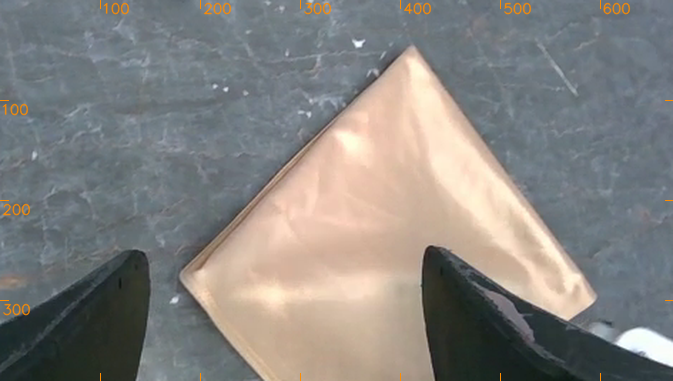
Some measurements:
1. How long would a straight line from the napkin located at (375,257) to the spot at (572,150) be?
25.5 cm.
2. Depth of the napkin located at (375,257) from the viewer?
42.1 cm.
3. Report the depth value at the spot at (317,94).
41.9 cm.
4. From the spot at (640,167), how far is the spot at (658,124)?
6.8 cm.
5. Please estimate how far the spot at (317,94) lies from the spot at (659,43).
48.0 cm.
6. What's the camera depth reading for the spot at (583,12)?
63.0 cm.
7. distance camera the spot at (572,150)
57.4 cm.
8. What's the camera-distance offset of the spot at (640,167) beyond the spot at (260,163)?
25.1 cm.
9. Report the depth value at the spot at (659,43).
70.7 cm.
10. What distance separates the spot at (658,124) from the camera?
67.0 cm.
